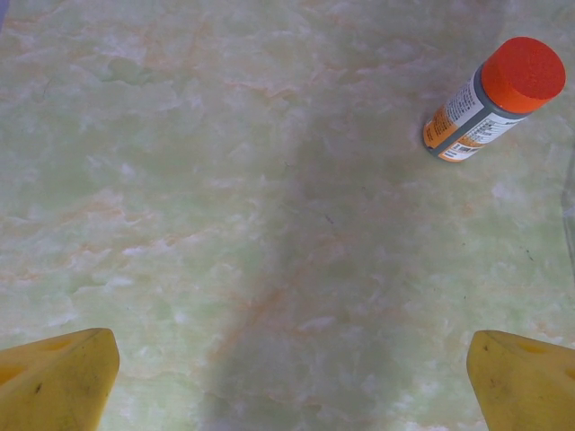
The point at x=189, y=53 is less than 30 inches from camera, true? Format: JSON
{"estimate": true}
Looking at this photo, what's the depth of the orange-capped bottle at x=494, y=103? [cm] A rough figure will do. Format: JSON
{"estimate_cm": 25}
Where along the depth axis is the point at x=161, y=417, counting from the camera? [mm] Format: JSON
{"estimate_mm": 254}
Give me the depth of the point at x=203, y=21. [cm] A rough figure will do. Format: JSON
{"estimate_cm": 35}
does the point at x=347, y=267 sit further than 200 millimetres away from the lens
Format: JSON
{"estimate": true}
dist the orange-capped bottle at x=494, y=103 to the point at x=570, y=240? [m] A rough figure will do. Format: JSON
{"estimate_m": 0.18}
